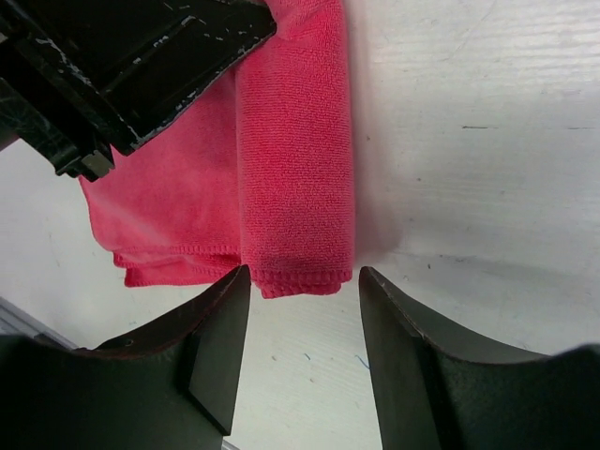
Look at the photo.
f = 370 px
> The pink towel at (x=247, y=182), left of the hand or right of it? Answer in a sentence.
I'm going with left.
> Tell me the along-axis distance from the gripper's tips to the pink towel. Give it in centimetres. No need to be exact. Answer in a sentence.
I'd say 4cm.
